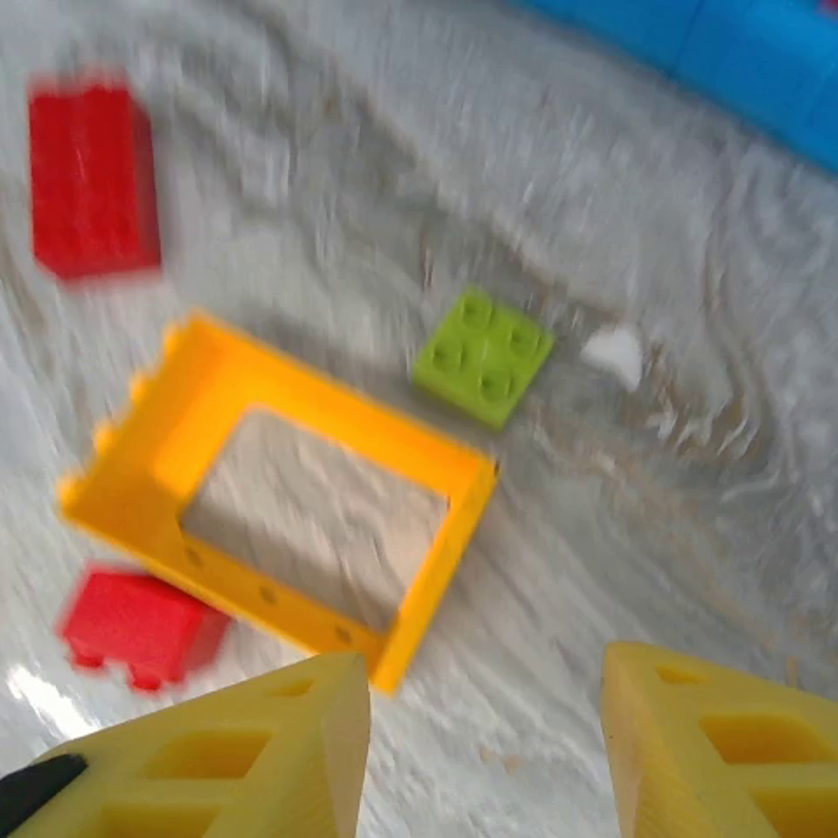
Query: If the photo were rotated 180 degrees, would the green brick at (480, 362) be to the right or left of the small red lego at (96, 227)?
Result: left
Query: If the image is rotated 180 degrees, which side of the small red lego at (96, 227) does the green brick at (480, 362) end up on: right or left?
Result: left
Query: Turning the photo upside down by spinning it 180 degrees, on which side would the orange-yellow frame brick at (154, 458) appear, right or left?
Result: right
